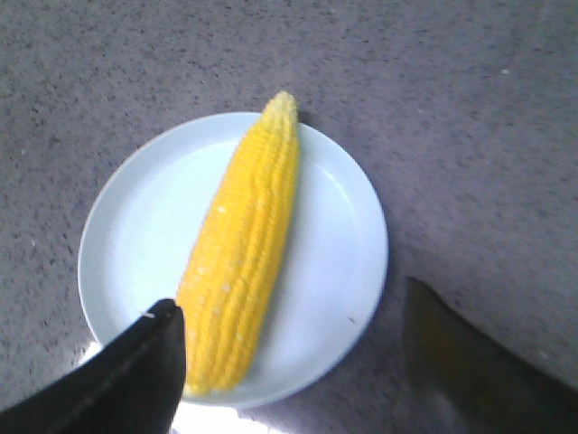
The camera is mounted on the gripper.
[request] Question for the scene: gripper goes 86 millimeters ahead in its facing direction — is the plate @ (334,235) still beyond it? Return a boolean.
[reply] true
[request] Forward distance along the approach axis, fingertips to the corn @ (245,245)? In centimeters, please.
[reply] ~11.5 centimeters
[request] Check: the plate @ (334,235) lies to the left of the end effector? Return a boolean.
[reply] false
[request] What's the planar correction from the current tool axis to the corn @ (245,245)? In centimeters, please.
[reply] left by 2.6 centimeters, down by 3.1 centimeters
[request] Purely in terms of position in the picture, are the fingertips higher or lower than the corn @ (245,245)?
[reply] lower
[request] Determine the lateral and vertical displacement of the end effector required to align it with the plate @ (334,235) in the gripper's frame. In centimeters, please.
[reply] right by 2.6 centimeters, down by 4.4 centimeters
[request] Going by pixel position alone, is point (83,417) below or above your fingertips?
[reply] below
